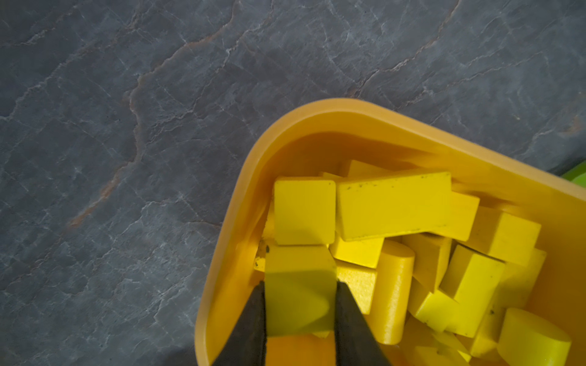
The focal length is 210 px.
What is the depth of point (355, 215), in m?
0.103
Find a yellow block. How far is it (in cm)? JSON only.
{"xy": [304, 196], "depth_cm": 10.4}
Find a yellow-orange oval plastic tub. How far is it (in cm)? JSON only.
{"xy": [357, 121], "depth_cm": 10.2}
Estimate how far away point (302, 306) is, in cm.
8.4
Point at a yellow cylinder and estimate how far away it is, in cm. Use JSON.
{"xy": [385, 319], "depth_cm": 14.1}
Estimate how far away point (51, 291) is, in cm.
16.5
